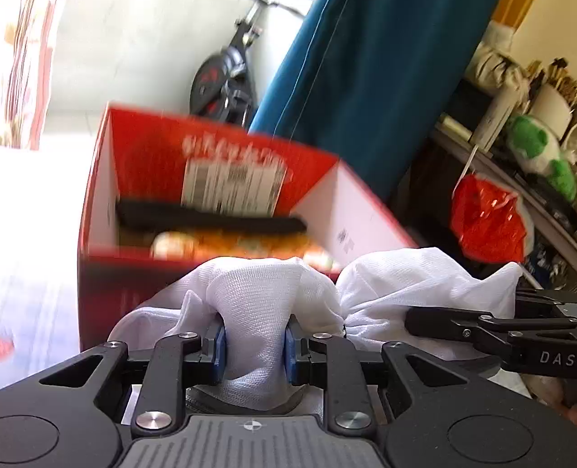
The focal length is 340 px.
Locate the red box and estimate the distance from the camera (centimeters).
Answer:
(210,171), 39.1 centimeters

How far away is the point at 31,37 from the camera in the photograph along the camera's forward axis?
48.2cm

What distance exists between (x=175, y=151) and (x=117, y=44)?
1.652 meters

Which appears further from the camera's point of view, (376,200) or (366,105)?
(366,105)

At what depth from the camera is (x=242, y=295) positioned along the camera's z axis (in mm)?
133

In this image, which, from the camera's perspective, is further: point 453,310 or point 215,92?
point 215,92

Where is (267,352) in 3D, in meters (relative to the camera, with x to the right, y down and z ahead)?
(-0.008, 0.047, 0.127)

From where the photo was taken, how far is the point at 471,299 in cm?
17.8

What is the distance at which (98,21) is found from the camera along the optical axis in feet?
4.289

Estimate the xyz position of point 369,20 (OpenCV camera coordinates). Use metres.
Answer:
(0.130, -0.320, 0.427)

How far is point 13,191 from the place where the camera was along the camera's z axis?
31.0 cm

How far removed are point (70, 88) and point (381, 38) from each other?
174.8 cm

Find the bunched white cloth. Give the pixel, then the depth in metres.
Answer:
[260, 297], 0.133 metres

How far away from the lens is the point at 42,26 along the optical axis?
51.4 centimetres

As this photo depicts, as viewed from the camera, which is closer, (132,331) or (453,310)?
(132,331)

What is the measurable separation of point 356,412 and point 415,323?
0.133 m

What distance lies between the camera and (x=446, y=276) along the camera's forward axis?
0.619 ft

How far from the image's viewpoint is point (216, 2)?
1.602 meters

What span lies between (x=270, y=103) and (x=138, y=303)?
438 millimetres
